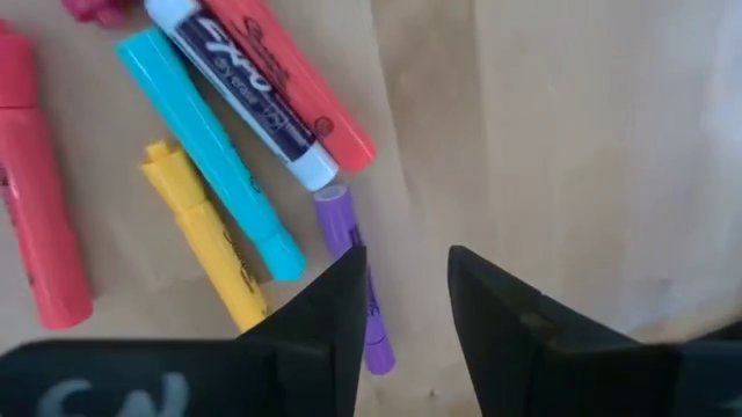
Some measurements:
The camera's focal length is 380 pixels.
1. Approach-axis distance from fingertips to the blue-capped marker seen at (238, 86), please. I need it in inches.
approx. 1.8 inches
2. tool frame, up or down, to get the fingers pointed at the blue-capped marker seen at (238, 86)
up
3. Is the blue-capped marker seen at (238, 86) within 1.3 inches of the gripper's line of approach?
no
